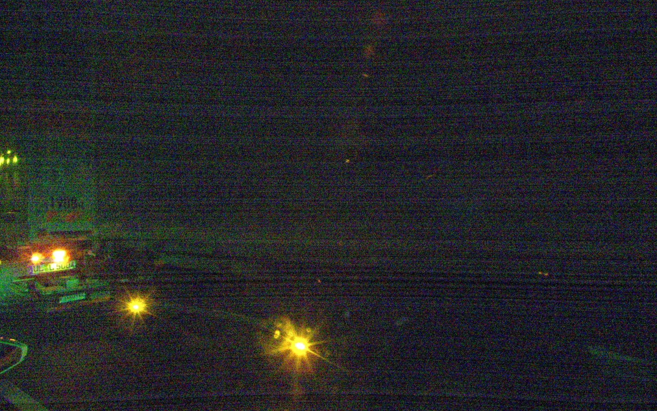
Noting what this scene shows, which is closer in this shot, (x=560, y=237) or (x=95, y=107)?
(x=560, y=237)

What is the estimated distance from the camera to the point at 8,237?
4.46 metres

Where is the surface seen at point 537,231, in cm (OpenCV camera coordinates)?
(79, 10, 129)

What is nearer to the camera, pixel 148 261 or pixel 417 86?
pixel 417 86

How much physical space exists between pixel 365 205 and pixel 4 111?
17.9ft

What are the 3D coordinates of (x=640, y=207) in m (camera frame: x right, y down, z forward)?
(1.09, 0.01, 1.18)

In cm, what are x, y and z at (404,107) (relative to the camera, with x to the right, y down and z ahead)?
(36, -45, 164)

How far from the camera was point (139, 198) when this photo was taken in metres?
2.86

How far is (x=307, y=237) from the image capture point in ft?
6.60

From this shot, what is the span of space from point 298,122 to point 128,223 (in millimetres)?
1971

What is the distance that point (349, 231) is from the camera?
1.70m

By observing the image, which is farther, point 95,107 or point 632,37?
point 95,107

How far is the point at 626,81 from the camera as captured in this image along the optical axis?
120 centimetres

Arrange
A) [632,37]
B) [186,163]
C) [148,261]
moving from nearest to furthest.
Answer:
[632,37] < [186,163] < [148,261]

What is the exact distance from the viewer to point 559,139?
1294mm

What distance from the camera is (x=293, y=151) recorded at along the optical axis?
204 cm

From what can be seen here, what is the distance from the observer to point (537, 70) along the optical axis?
132cm

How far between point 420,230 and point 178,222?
1881mm

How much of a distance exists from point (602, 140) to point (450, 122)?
0.56 meters

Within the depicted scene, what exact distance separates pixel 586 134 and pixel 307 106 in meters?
1.32

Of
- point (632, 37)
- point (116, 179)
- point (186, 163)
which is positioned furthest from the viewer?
point (116, 179)

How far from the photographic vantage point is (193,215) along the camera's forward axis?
8.21 feet

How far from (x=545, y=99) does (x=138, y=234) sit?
9.37 ft
